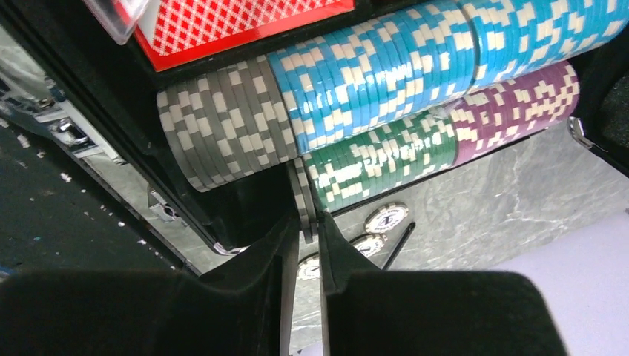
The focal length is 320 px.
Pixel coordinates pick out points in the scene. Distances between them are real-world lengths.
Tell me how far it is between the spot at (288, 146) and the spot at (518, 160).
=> About 258 millimetres.
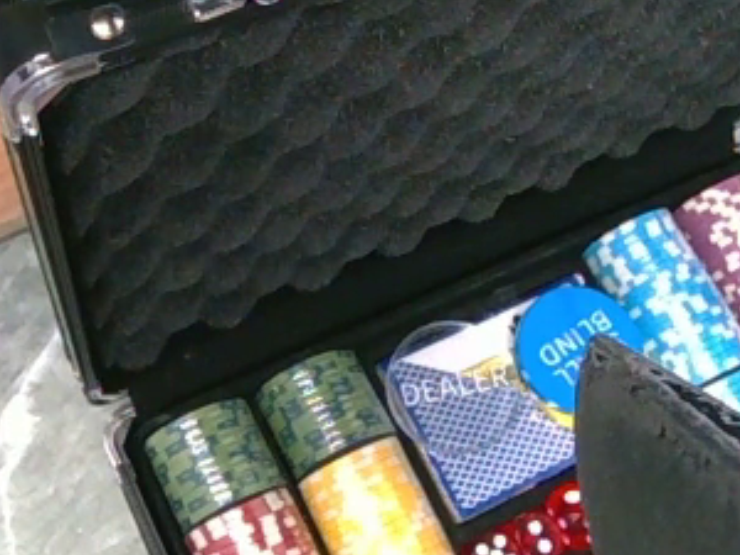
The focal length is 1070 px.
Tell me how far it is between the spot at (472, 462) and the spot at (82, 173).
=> About 206 millimetres.
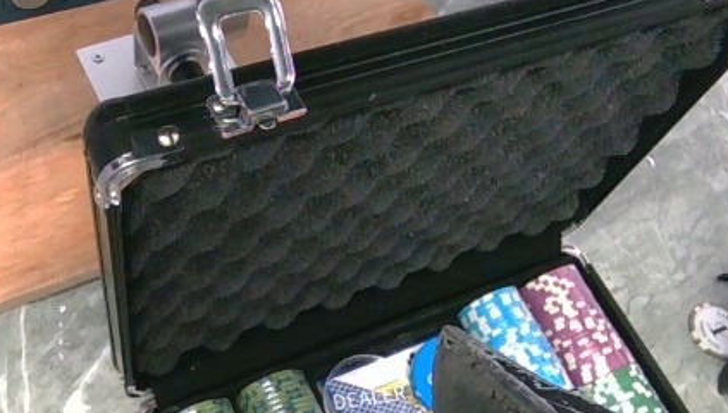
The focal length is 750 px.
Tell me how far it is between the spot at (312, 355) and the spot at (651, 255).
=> About 272 millimetres.
